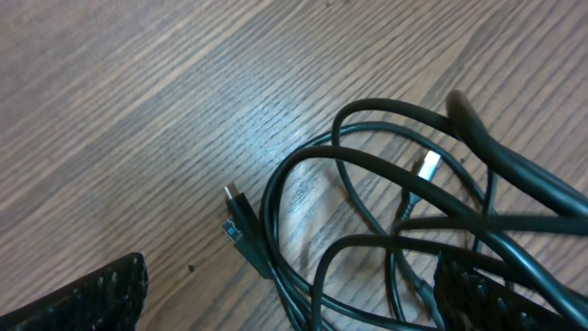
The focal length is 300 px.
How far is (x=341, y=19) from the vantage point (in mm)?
188

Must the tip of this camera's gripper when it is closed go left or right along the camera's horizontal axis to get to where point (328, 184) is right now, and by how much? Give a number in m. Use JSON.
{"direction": "right", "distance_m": 0.021}

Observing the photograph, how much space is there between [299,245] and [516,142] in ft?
0.52

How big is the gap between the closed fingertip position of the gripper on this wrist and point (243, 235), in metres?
0.08

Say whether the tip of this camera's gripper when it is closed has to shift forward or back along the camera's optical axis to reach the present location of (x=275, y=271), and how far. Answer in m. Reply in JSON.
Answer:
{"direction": "forward", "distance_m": 0.070}

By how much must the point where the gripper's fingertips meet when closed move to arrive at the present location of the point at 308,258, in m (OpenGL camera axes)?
(0.008, -0.019, -0.075)

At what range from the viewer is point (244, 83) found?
6.97 inches

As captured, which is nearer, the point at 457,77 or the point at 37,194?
the point at 37,194

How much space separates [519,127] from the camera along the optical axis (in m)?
0.20

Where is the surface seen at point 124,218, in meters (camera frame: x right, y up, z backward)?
(-0.093, -0.029, -0.162)

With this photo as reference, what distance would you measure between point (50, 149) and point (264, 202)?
4.71 inches

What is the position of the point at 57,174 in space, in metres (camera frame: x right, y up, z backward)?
(-0.129, -0.005, -0.160)

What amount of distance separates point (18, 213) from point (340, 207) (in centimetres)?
17.4

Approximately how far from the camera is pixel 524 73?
200 millimetres

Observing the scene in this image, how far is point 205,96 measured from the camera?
174 millimetres

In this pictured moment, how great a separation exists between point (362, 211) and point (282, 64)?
0.10m

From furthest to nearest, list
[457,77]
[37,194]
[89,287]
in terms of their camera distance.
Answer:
[457,77], [37,194], [89,287]

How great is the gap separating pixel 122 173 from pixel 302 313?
0.413 ft

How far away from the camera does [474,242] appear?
0.18 metres

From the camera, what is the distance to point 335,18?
188 mm

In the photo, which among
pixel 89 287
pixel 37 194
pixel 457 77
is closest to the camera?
pixel 89 287

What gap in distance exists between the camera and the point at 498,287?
0.235 feet

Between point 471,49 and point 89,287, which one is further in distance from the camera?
point 471,49

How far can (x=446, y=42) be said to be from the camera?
0.641ft

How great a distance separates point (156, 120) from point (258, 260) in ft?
0.32

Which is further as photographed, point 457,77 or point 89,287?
point 457,77

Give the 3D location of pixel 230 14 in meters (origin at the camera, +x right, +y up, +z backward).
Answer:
(-0.039, 0.092, -0.180)
